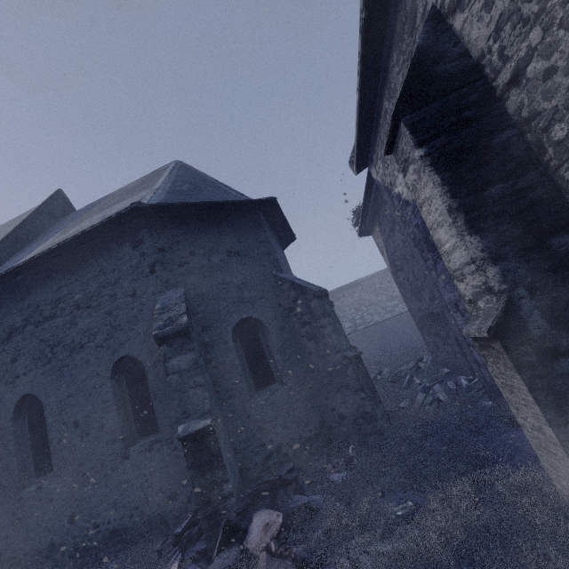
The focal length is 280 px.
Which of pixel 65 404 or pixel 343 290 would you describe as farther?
pixel 343 290

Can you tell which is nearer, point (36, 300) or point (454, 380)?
point (36, 300)

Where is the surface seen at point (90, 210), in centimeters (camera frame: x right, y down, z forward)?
(-752, -287, 1102)

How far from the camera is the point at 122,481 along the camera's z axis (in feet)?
20.4

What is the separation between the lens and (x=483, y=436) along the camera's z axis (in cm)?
557

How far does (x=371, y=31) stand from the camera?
4.42 metres

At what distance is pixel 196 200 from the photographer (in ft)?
27.5

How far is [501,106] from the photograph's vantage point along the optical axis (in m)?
3.02

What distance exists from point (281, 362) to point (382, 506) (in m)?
3.64

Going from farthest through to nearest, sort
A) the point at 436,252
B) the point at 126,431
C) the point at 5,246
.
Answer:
the point at 5,246
the point at 126,431
the point at 436,252

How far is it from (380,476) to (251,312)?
4.49 metres

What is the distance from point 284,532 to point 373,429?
10.8 feet

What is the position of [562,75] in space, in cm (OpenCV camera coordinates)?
(230, -174, 236)

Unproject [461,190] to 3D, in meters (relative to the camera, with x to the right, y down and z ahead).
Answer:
(1.85, -0.98, 2.97)

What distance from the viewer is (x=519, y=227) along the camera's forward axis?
2.81 metres

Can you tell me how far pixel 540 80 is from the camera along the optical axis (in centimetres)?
254

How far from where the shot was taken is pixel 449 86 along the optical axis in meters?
3.14

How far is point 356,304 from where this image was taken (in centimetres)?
3481

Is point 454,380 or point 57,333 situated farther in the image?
point 454,380

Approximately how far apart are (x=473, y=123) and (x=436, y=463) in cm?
492

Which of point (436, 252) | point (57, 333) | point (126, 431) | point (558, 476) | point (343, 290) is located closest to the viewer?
point (558, 476)

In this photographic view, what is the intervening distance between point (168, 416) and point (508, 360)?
247 inches

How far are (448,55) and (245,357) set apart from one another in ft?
21.5
